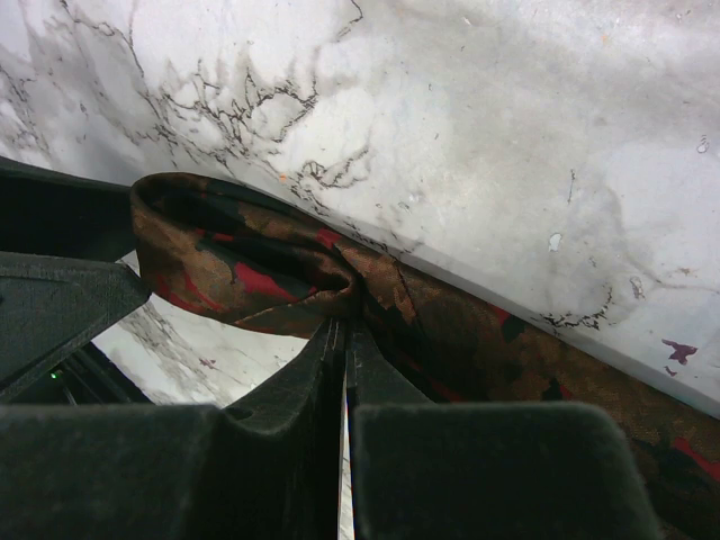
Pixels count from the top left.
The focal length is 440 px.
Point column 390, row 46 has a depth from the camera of 11.7 centimetres.
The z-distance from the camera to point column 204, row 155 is 17.3 centimetres.
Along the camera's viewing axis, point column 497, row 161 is 11.2 centimetres out.
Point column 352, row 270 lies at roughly 13.7 centimetres from the camera.
